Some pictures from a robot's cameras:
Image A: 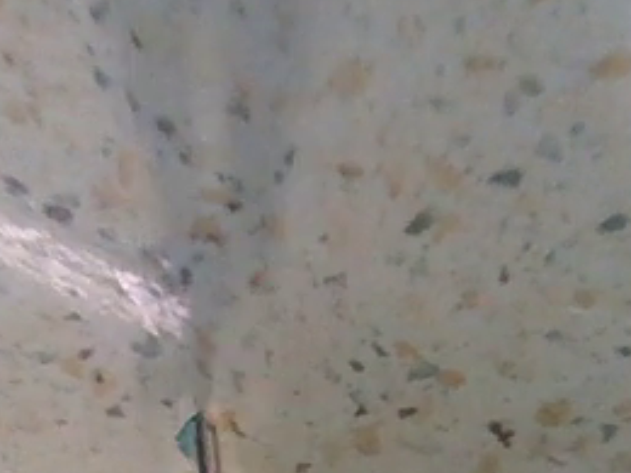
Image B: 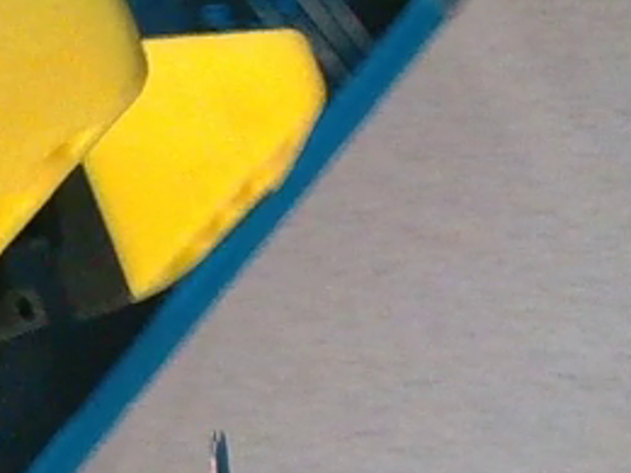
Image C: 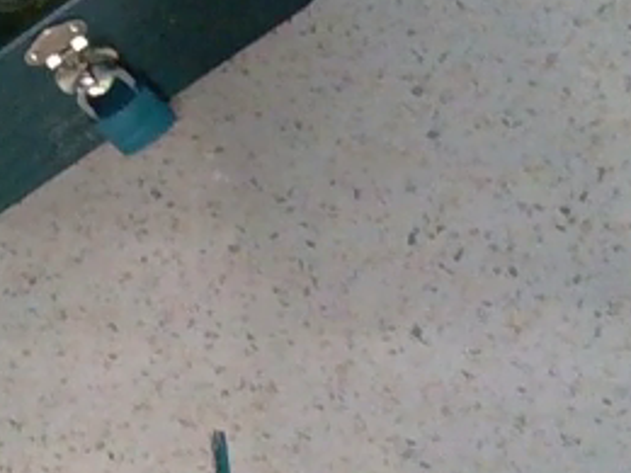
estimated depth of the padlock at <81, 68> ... 32 centimeters
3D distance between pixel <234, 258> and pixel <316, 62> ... 8 centimeters
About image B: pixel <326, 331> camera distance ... 65 centimeters
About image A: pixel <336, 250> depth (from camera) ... 9 centimeters
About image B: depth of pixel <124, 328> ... 79 centimeters
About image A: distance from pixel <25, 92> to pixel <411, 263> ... 4 centimeters
